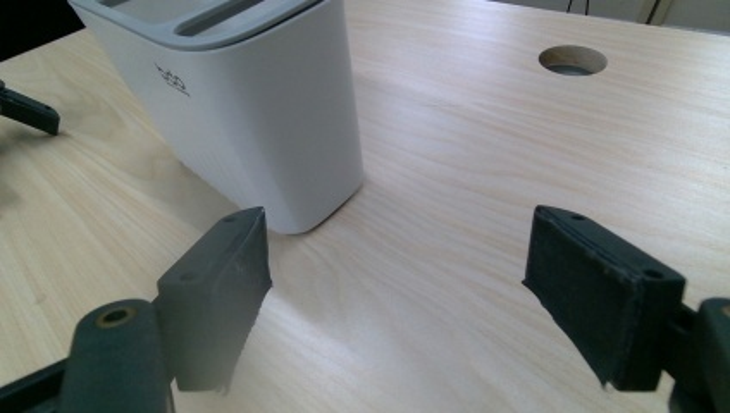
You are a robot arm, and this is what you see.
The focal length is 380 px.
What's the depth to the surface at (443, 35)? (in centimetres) 35.3 cm.
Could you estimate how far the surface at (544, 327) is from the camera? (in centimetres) 16.0 cm.
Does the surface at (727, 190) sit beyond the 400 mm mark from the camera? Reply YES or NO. NO.
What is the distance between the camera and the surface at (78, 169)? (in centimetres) 28.0 cm.
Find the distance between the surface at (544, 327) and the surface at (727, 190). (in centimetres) 13.4 cm.
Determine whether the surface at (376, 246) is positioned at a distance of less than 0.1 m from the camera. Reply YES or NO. NO.
